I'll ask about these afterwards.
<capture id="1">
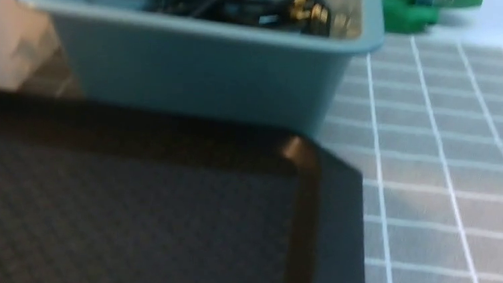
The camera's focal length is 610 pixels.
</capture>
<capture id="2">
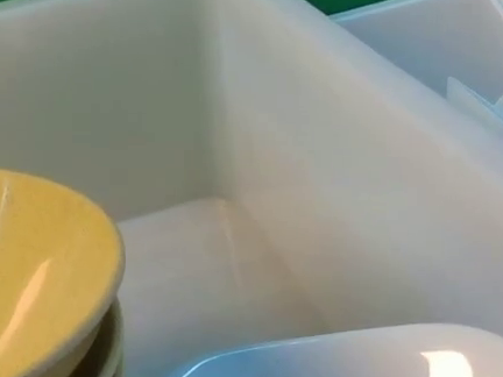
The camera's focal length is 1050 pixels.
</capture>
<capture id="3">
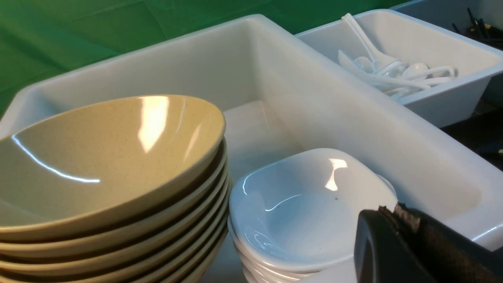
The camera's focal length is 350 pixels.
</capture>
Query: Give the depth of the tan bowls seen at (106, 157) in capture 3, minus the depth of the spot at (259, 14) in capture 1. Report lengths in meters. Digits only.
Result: -0.18
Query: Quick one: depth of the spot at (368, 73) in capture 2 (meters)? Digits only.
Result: 0.46
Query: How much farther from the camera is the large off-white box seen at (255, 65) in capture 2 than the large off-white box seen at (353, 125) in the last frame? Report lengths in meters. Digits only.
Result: 0.21
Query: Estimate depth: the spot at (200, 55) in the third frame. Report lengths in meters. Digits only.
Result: 0.59
